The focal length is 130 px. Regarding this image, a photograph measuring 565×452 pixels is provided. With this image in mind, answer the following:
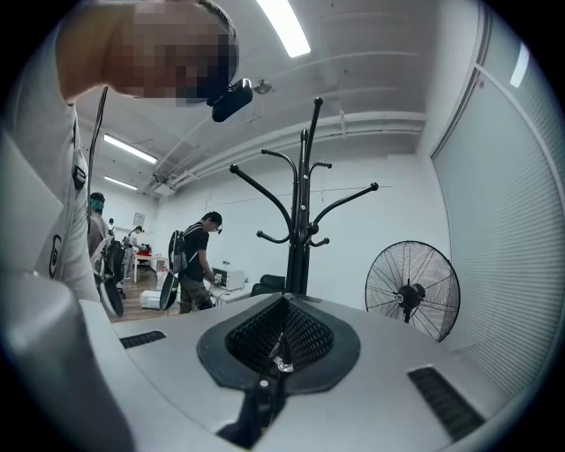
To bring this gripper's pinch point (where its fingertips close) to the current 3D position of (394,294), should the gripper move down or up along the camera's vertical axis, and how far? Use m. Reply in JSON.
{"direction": "down", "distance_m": 0.411}

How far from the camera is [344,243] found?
57.13 inches

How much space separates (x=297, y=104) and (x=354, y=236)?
2.019 meters

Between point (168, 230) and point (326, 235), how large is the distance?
4477 millimetres

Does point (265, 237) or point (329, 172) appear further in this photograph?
point (329, 172)

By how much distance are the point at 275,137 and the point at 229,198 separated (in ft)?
4.604

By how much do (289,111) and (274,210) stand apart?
161.4 centimetres

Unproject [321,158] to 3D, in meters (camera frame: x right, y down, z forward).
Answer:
(0.546, -1.009, 1.808)

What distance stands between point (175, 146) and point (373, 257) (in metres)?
3.572

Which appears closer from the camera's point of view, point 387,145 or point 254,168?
point 387,145

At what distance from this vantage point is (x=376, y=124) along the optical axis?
1102mm

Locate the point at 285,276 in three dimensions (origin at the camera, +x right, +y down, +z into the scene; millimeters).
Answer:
(10, 637, 1629)

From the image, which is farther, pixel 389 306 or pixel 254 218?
pixel 254 218

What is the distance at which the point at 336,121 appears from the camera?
3.893 ft

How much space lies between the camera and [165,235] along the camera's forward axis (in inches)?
133.09

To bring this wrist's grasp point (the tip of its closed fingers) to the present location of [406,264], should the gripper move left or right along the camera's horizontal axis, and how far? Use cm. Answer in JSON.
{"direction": "right", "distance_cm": 82.7}

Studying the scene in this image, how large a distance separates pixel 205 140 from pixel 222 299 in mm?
3047

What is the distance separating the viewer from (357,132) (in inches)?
49.88

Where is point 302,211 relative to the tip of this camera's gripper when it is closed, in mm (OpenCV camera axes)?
(52, -92, 235)

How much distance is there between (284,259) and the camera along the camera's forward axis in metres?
1.695

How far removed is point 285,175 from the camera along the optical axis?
198.7cm

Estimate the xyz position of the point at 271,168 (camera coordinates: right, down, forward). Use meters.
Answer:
(-0.225, -0.986, 2.132)

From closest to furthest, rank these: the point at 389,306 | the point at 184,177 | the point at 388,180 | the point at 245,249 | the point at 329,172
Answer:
the point at 389,306 → the point at 388,180 → the point at 329,172 → the point at 245,249 → the point at 184,177

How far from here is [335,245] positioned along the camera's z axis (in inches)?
58.55

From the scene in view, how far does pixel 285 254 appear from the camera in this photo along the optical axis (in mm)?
1701

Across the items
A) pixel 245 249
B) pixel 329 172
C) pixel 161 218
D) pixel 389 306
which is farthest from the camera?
pixel 161 218

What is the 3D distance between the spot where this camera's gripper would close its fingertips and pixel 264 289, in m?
1.638
